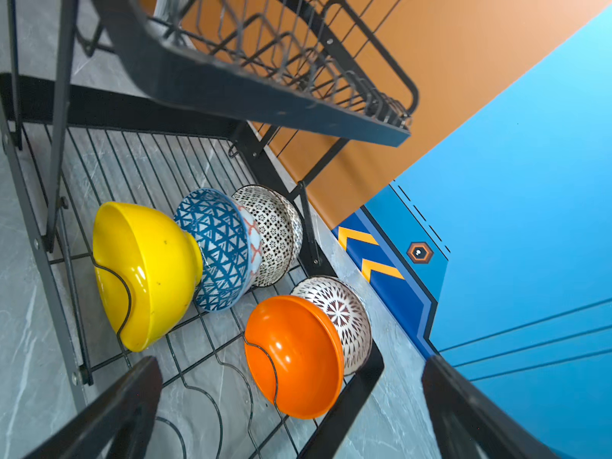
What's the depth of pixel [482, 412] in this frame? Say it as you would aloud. seven centimetres
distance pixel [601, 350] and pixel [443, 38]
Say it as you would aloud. fifty-one centimetres
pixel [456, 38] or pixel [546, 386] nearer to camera pixel [456, 38]
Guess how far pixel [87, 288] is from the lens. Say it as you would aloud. twenty-three centimetres
